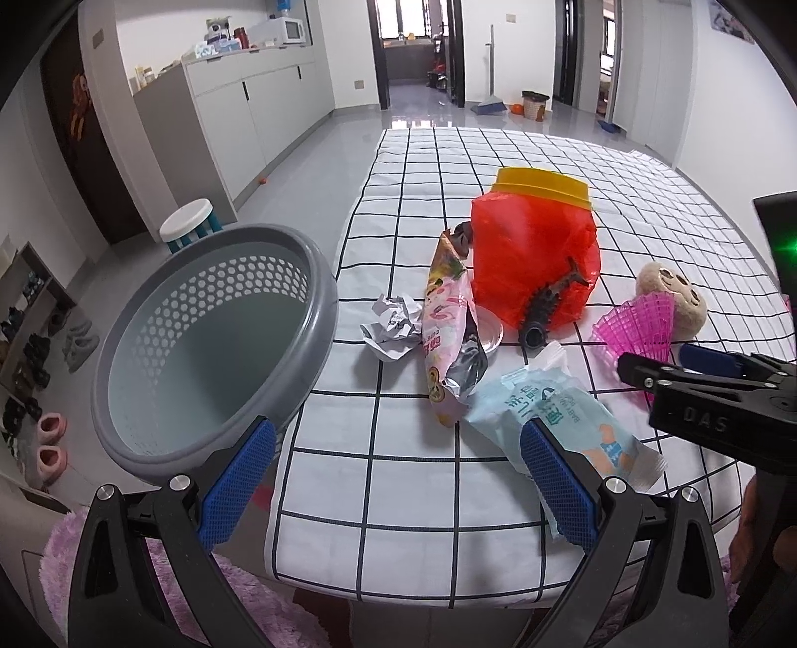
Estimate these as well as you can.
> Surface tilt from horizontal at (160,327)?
84 deg
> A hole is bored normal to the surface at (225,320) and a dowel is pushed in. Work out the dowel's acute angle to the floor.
16 deg
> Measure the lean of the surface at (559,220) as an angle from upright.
28 deg
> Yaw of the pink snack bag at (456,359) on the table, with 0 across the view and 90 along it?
88 deg
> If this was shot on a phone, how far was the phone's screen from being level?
39 deg
